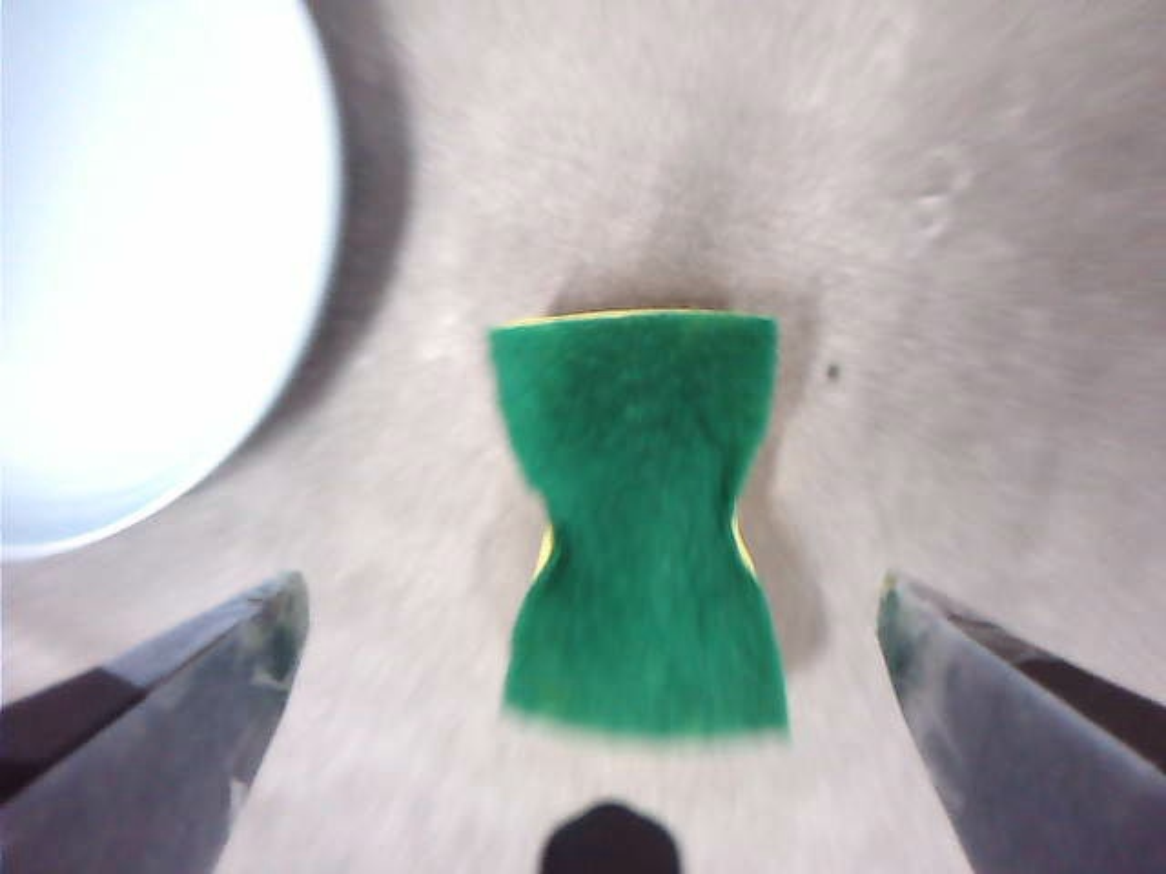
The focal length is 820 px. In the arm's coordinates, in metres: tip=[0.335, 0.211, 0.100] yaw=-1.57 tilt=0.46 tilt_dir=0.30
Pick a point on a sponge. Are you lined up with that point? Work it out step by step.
Sponge: at (642, 519)
Spot straight below the gripper: (632, 560)
Offset right in the image ≈ 0.002 m
Offset up in the image ≈ 0.010 m
Image right, in the arm's axes = (cos(yaw), sin(yaw)) = (cos(-1.57), sin(-1.57)) = (0.001, -1.000)
Image up, in the arm's axes = (-sin(yaw), cos(yaw)) = (1.000, 0.001)
Move = offset right × image right + offset up × image up = 0.002 × (0.001, -1.000) + 0.010 × (1.000, 0.001) = (0.010, -0.002) m
Target = tip + move = (0.335, 0.211) + (0.010, -0.002) = (0.345, 0.209) m
Distance to move = √(0.010² + (-0.002)²) = 0.010 m
Lined up (within 0.02 m)? 0.010 < 0.02, so yes
